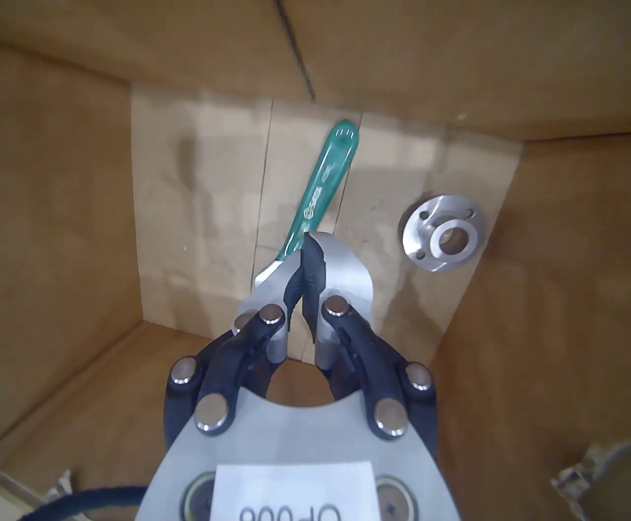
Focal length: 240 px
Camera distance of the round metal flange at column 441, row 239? 0.164 m
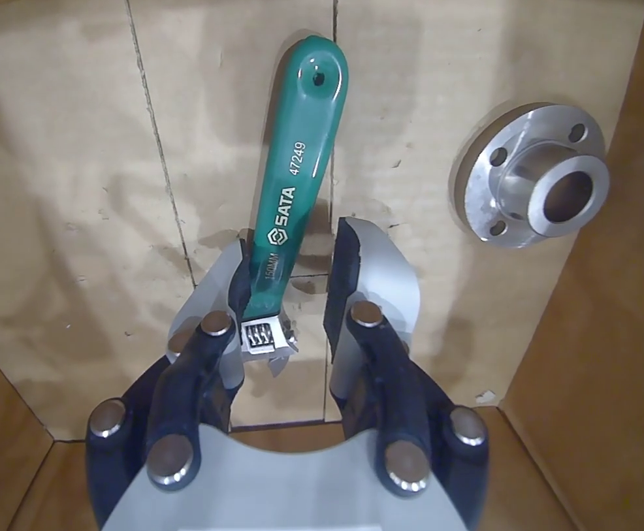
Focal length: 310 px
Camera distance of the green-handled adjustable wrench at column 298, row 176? 0.105 m
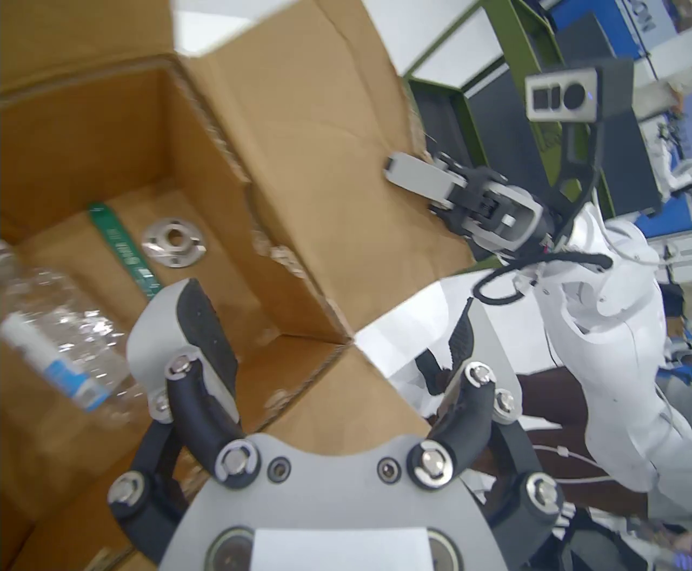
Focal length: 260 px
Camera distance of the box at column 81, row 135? 0.172 m
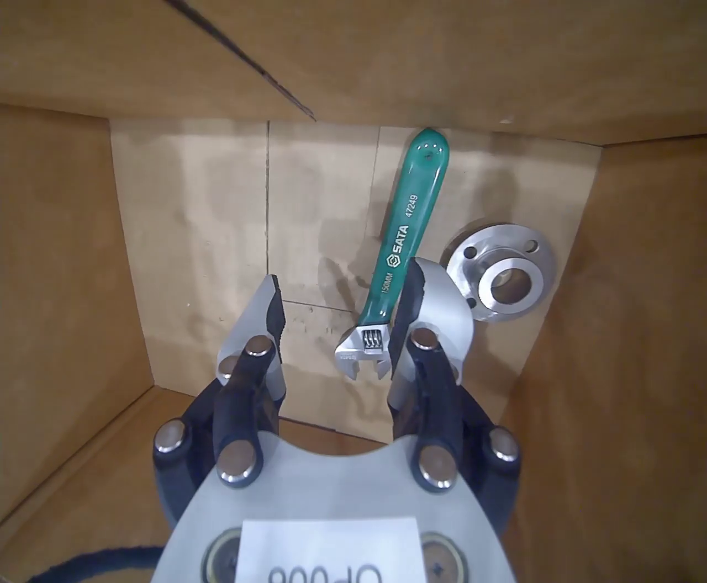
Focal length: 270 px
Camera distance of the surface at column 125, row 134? 0.163 m
